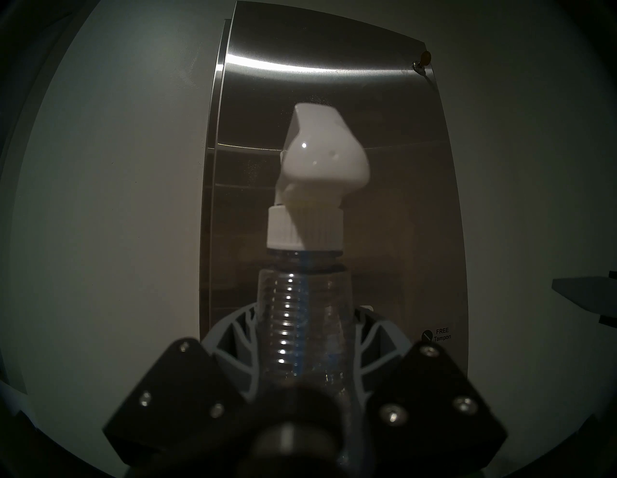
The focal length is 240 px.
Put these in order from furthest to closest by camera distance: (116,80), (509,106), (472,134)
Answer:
(509,106), (472,134), (116,80)

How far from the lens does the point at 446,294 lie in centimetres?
27.2

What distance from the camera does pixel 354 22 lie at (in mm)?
293

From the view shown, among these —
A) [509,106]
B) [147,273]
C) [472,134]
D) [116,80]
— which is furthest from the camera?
[509,106]

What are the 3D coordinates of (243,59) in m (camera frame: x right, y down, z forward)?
(-0.076, -0.212, 0.247)

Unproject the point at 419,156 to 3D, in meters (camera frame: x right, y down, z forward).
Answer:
(0.142, -0.107, 0.286)

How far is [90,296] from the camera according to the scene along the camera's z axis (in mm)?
203

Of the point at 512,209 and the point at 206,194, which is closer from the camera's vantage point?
the point at 206,194

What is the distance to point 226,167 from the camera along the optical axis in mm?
229

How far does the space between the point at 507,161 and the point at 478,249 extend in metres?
0.219

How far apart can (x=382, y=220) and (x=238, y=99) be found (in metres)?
0.207

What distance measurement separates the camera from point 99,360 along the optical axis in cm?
19.4

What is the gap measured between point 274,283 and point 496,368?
473 millimetres

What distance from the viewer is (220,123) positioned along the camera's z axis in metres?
0.233

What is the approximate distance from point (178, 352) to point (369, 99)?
0.320 m

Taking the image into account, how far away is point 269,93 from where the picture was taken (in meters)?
0.249

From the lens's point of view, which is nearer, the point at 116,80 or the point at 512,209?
the point at 116,80

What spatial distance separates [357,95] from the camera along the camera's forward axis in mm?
276

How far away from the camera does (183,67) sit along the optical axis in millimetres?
271

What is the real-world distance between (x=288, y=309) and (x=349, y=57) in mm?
334

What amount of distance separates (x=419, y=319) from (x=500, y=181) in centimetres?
34.4

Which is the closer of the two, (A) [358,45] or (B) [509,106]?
(A) [358,45]

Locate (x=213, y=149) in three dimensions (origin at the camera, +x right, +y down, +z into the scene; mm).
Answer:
(-97, -93, 233)
